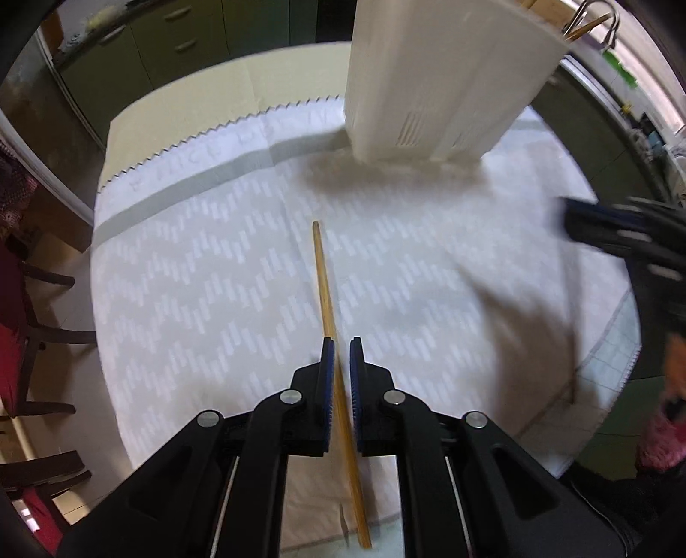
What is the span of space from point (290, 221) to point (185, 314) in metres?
0.096

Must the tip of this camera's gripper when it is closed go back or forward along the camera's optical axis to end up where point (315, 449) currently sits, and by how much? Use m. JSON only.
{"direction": "back", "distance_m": 0.065}

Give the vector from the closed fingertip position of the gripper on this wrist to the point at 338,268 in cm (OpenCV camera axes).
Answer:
(-0.2, -4.3, 4.0)

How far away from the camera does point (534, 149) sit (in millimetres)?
242

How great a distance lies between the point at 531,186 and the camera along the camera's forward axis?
0.218 metres

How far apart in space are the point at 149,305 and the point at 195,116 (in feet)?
0.636

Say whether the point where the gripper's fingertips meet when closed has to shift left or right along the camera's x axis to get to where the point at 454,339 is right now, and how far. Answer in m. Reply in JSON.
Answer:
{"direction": "right", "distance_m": 0.078}

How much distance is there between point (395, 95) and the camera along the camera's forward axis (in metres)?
0.130

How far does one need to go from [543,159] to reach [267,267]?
35.2 centimetres

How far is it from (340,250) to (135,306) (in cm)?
15.6

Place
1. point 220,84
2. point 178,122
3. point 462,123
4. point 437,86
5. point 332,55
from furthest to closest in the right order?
point 332,55, point 220,84, point 178,122, point 462,123, point 437,86

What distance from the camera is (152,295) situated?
15.3 cm

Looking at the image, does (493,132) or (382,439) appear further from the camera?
(493,132)

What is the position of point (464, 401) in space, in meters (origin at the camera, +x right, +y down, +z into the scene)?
(0.086, 0.083, 0.154)

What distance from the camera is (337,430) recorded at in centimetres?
14.3

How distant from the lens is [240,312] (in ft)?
0.515

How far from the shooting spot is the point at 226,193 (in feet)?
0.587

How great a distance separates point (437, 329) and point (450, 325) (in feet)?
0.035

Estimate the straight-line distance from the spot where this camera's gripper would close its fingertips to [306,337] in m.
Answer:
0.034

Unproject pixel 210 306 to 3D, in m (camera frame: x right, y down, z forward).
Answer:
(-0.085, 0.016, 0.156)

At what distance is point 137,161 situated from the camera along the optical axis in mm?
182

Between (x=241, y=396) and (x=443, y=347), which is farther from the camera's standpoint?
(x=443, y=347)

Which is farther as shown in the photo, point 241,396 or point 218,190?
point 218,190

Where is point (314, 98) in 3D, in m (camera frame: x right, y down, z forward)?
(-0.026, -0.184, 0.218)

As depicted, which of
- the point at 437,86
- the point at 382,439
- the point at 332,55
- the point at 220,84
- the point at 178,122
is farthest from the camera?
the point at 332,55

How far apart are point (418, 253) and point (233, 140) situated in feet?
0.597

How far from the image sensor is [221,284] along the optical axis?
0.160 meters
